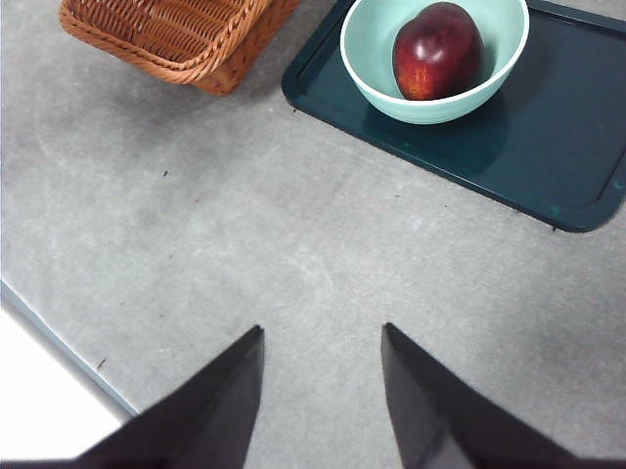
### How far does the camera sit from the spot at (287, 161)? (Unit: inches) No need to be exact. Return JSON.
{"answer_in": 14}

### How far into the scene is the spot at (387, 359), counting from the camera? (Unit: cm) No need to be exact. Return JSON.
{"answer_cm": 11}

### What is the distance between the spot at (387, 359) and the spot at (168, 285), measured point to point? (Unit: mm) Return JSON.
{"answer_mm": 262}

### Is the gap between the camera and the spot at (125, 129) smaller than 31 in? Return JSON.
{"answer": true}

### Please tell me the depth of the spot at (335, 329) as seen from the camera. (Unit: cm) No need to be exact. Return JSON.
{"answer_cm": 29}

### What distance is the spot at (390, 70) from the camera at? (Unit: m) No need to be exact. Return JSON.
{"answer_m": 0.34}

